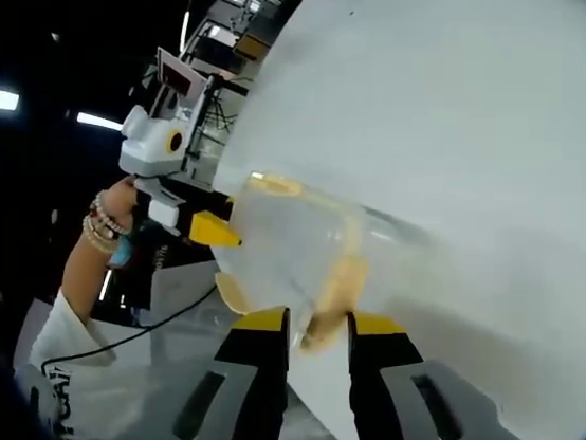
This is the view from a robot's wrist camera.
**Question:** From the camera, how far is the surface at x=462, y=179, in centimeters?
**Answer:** 11.9 cm or so.

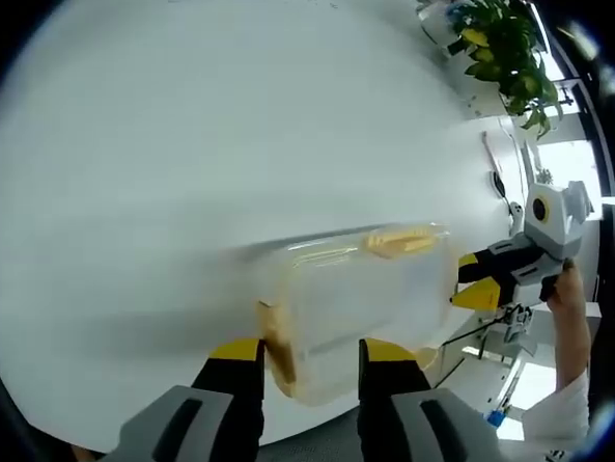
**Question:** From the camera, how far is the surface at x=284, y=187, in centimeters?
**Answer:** 18.0 cm or so.

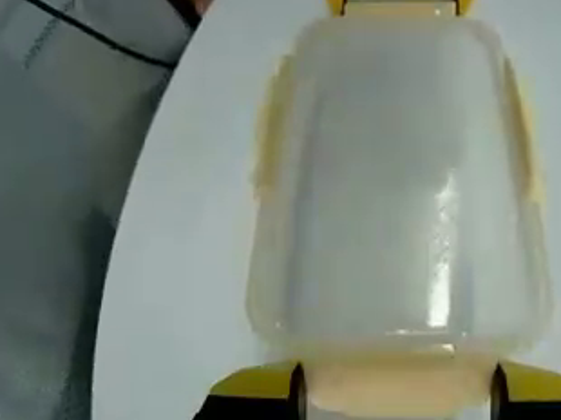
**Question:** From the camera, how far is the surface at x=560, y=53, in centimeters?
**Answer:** 27.2 cm or so.

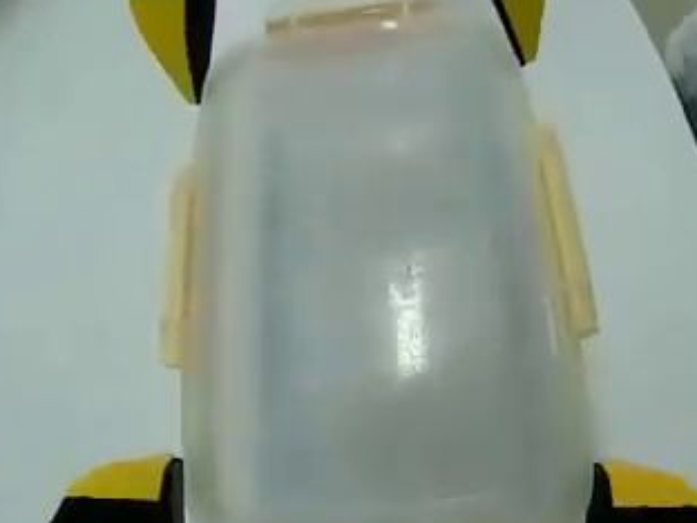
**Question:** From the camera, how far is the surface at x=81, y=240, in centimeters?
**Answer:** 23.4 cm or so.

